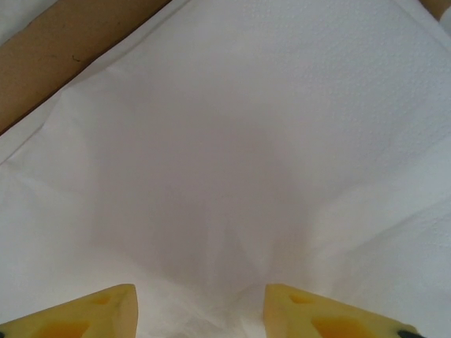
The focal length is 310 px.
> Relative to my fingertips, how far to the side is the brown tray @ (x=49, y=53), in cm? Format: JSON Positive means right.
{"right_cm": -5.2}
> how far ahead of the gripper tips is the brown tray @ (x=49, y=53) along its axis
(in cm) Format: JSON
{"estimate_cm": 4.6}
